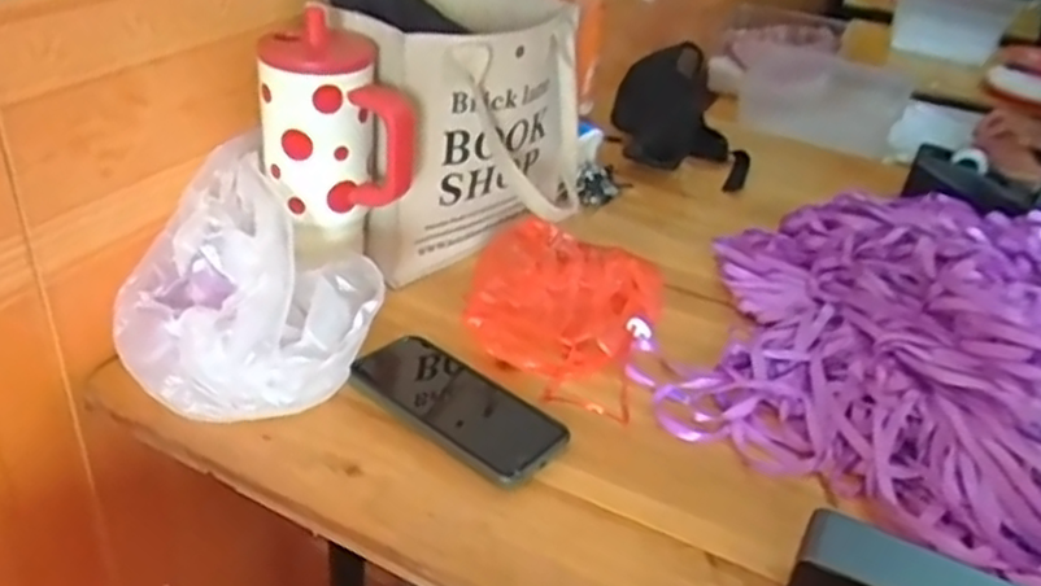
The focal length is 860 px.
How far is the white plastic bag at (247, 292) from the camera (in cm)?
62.7
